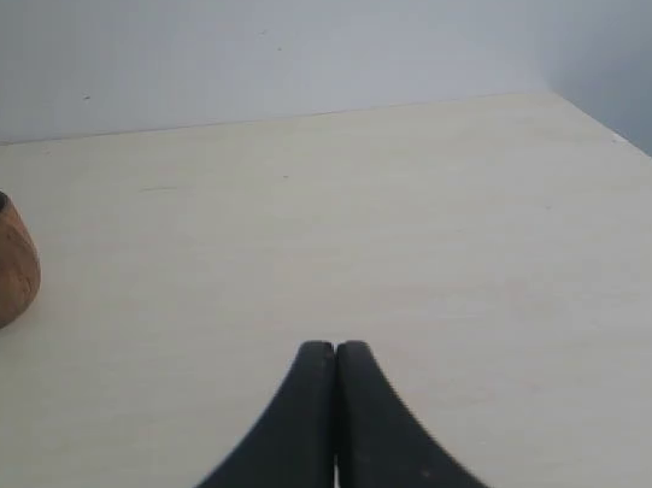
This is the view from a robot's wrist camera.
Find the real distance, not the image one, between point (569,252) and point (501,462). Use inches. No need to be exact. 8 in
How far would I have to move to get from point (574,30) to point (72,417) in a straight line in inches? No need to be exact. 25 in
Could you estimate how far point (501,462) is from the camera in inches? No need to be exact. 12 in
